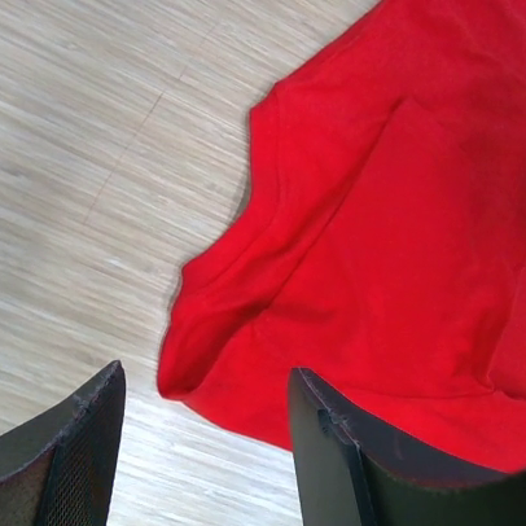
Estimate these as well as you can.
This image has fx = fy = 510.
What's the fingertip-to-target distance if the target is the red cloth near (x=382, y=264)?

It's 0.254 m.

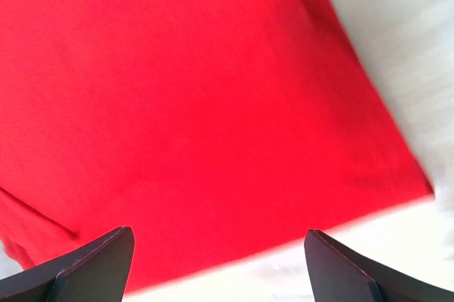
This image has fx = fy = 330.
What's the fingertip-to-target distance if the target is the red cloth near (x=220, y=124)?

It's 0.116 m.

